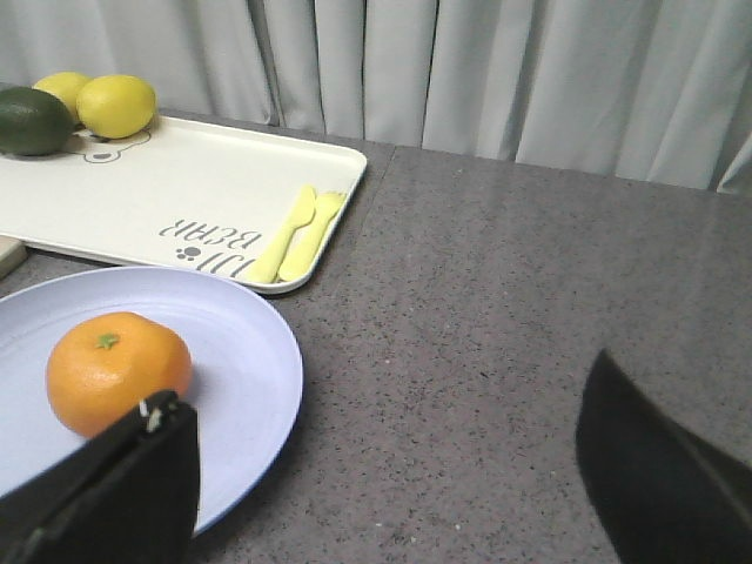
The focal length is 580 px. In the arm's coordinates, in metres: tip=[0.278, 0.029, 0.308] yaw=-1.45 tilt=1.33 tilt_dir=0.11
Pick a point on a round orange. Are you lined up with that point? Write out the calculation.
Round orange: at (119, 357)
Where the gripper would land if it went straight down: below the image
Gap right in the image ≈ -0.133 m
Gap up in the image ≈ 0.150 m
Image right, in the arm's axes = (cos(yaw), sin(yaw)) = (cos(-1.45), sin(-1.45)) = (0.121, -0.993)
Image up, in the arm's axes = (-sin(yaw), cos(yaw)) = (0.993, 0.121)
Move = gap right × image right + gap up × image up = -0.133 × (0.121, -0.993) + 0.150 × (0.993, 0.121) = (0.133, 0.150) m
New position = tip + move = (0.278, 0.029) + (0.133, 0.150) = (0.411, 0.179) m
Length of the move = √(0.133² + 0.150²) = 0.200 m
Lined up (within 0.02 m)? 0.200 ≥ 0.02, so no
